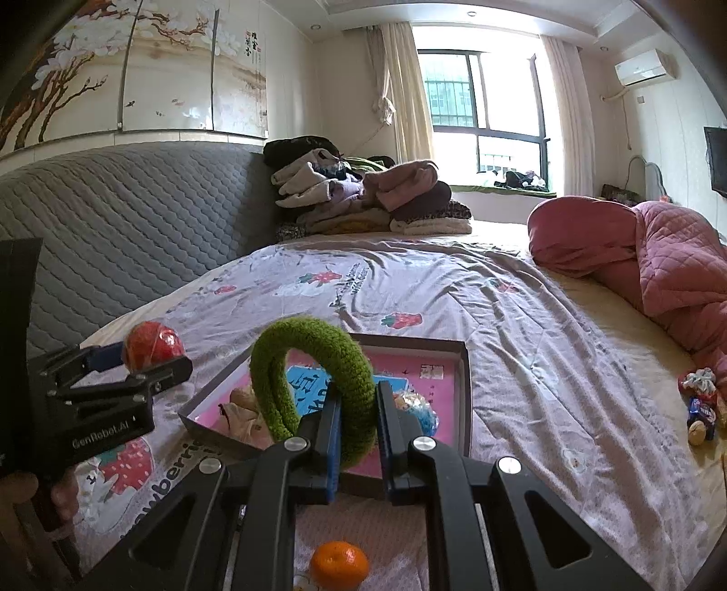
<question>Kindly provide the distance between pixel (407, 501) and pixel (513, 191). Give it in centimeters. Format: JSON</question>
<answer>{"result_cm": 301.2}</answer>
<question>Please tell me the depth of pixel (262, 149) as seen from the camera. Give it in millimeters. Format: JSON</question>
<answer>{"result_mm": 1394}</answer>
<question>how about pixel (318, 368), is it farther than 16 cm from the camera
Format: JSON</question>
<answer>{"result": true}</answer>
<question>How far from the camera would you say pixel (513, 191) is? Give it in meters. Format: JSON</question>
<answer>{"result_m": 2.301}</answer>
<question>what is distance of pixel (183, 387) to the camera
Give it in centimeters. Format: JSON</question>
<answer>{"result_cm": 34.4}</answer>
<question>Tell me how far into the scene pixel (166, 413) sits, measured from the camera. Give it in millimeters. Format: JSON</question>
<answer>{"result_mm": 295}</answer>
